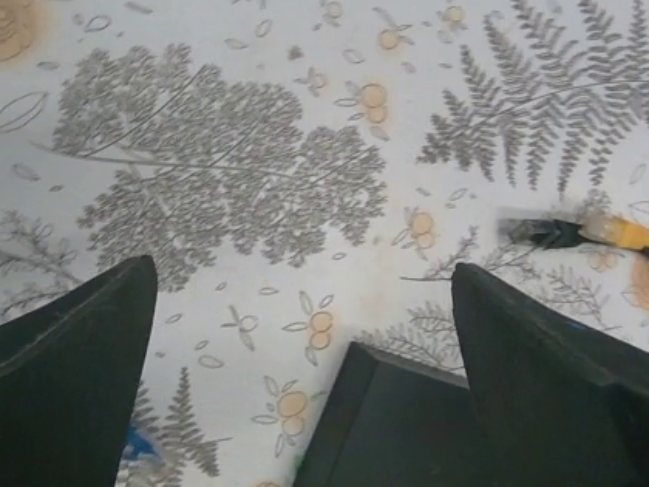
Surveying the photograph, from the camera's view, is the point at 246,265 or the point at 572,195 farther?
the point at 572,195

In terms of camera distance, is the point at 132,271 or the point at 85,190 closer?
the point at 132,271

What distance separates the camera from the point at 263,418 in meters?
0.25

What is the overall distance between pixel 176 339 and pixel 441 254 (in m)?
0.12

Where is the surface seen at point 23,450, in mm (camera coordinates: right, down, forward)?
(-41, 29, 84)

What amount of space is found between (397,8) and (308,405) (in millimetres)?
170

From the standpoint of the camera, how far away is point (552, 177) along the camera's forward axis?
0.950ft

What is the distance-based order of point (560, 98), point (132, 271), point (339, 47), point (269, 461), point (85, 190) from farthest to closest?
1. point (560, 98)
2. point (269, 461)
3. point (339, 47)
4. point (85, 190)
5. point (132, 271)

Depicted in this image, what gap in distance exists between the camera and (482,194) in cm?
27.6

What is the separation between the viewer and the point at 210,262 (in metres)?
0.23

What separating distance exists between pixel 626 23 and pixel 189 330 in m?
0.25

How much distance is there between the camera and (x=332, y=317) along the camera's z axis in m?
0.26

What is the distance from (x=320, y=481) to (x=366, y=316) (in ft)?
0.23

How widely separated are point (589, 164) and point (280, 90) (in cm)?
16.2

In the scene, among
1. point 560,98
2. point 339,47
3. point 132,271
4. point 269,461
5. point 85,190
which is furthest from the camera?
point 560,98

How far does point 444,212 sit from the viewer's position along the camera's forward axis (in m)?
0.27

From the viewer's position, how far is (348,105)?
243mm

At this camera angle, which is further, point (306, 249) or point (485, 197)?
point (485, 197)

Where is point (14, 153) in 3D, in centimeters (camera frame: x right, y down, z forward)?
(-10.5, -3.0, 20.0)

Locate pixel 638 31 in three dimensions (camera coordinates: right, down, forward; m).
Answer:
(0.155, -0.104, 0.294)

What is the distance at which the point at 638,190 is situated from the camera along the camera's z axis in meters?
0.31

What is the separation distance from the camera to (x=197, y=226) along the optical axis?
229 millimetres

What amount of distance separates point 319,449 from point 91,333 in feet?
0.55
